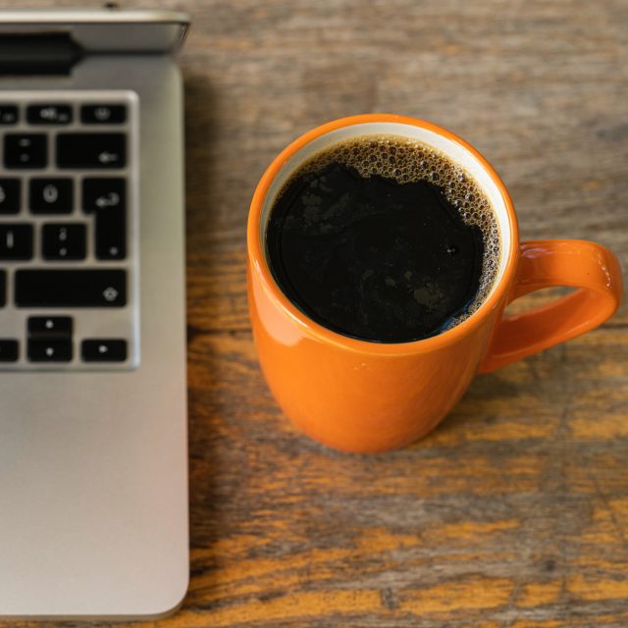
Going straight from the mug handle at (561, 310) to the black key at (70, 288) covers 17 cm.
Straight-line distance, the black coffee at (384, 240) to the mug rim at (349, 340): 4 cm.
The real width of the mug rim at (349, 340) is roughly 8 cm.
